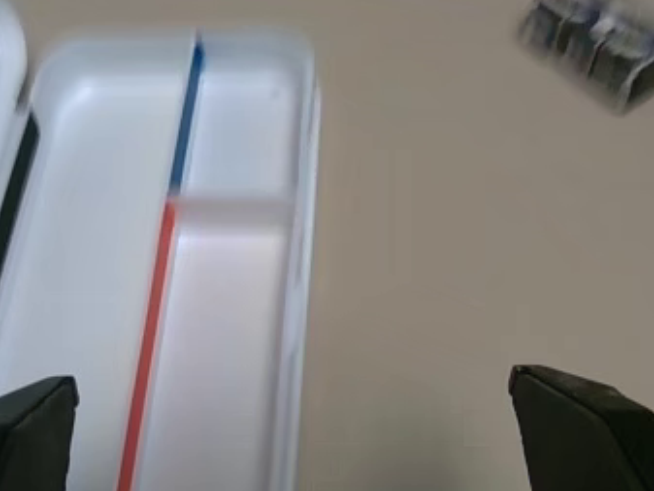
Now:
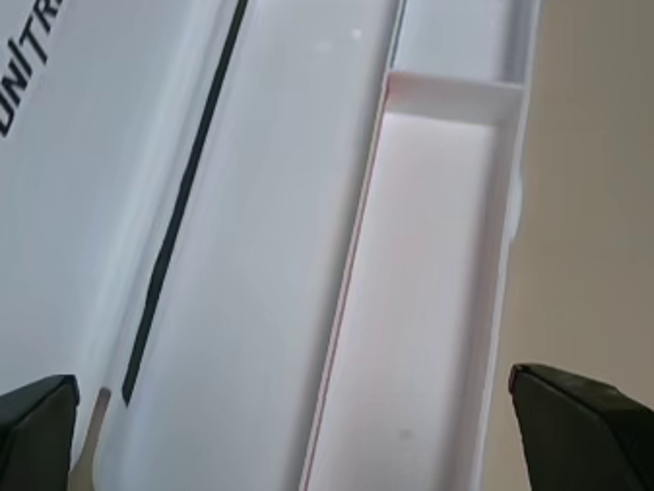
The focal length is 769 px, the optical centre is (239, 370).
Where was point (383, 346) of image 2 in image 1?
out of view
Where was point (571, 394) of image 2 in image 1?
on the gripper
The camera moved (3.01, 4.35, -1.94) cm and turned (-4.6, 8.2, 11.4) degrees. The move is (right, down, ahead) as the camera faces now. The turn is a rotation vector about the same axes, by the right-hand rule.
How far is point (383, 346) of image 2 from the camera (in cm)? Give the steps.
Same point in image 1: out of view, so can't triangulate
Depth ≈ 18.4 cm
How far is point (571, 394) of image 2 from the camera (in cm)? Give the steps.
Same point in image 1: it moves with the camera, so can't triangulate
Depth ≈ 10.4 cm
